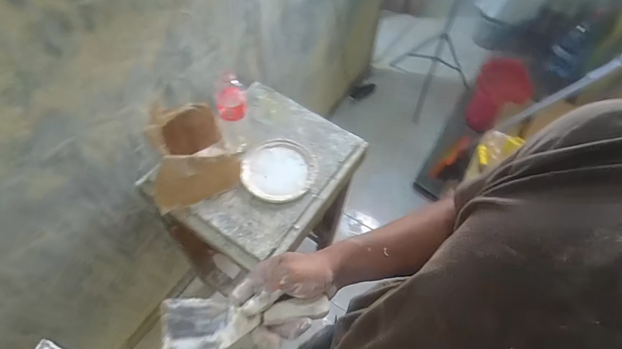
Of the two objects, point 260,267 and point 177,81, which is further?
point 177,81

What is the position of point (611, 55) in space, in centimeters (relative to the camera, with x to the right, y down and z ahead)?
(180.4, -71.3, 204.4)

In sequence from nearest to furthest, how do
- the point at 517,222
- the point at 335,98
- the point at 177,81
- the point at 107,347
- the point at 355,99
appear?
the point at 517,222 < the point at 177,81 < the point at 107,347 < the point at 335,98 < the point at 355,99

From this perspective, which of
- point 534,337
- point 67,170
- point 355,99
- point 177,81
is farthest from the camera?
point 355,99

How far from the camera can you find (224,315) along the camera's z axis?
1.152ft

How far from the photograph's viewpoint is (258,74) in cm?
111.8

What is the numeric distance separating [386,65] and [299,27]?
1.27 meters

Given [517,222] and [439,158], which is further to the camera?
[439,158]

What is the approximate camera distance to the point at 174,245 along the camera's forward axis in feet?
3.81

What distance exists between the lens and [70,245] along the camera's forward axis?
0.82 meters

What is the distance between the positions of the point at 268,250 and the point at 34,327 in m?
0.66

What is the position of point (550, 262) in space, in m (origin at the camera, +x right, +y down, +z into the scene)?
(0.141, 0.052, 0.200)

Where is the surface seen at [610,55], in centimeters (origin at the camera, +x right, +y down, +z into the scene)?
(180.4, -71.4, 204.7)

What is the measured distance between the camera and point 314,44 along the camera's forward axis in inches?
56.02

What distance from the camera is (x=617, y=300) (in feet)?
0.54

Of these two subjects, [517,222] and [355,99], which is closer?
[517,222]

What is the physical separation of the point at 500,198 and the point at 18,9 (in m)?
0.70

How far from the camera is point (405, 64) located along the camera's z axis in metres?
2.29

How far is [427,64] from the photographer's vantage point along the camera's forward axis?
2.16 m

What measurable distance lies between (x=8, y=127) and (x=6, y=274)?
1.141ft

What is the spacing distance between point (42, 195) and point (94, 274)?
345mm

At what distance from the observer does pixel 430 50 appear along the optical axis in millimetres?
2086

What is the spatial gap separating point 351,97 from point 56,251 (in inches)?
64.42
